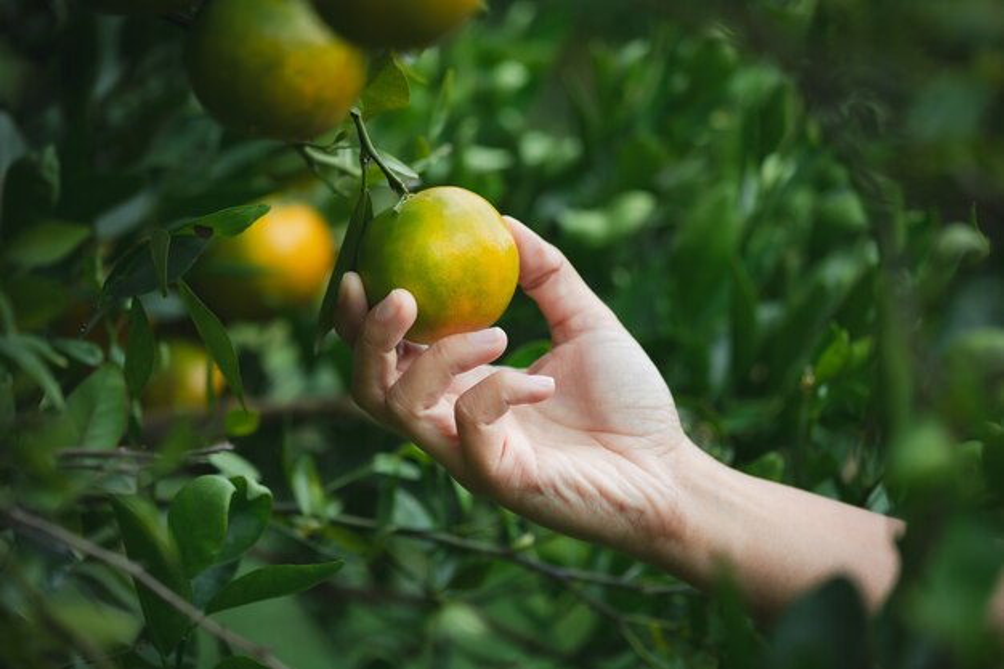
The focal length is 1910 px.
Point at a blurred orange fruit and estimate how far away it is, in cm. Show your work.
Pixel: (268, 265)
Edge pixels: (202, 299), (329, 231)
Size in the image = √((329 - 202)² + (299 - 231)²) = 144 px
Real size ≈ 7.2 cm
Distance from the camera = focal length · real size / size in the image = 1910 · 7.2 / 144 = 95.5 cm
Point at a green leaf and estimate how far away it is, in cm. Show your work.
Pixel: (344, 263)
Edge pixels: (315, 347), (368, 190)
Size in the image = √((368 - 315)² + (347 - 190)²) = 166 px
Real size ≈ 5.9 cm
Distance from the camera = focal length · real size / size in the image = 1910 · 5.9 / 166 = 67.9 cm
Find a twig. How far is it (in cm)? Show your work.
Pixel: (517, 559)
Edge pixels: (279, 507), (693, 594)
Size in the image = √((693 - 279)² + (594 - 507)²) = 423 px
Real size ≈ 18.9 cm
Distance from the camera = focal length · real size / size in the image = 1910 · 18.9 / 423 = 85.3 cm
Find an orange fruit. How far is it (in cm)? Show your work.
Pixel: (441, 260)
Edge pixels: (366, 228), (514, 292)
Size in the image = √((514 - 366)² + (292 - 228)²) = 161 px
Real size ≈ 5.6 cm
Distance from the camera = focal length · real size / size in the image = 1910 · 5.6 / 161 = 66.4 cm
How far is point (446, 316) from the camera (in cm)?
66.8
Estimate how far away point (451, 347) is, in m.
0.696
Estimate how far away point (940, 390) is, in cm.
48.4
